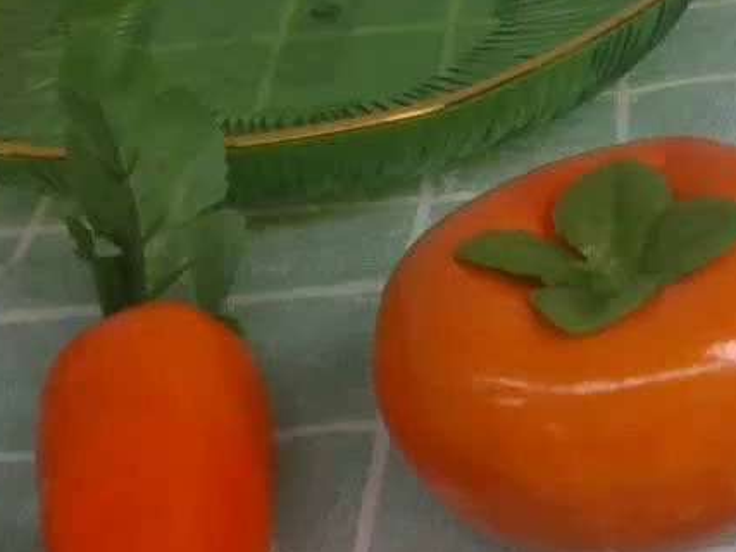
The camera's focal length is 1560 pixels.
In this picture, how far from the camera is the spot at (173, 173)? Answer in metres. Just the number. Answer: 0.327
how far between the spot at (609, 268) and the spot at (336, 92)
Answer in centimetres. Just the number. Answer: 17.8
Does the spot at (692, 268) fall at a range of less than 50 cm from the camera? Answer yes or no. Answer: yes
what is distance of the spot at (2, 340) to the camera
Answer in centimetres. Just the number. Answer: 36.9
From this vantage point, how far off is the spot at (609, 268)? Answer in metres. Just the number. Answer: 0.259
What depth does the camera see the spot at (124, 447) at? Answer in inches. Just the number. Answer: 11.0
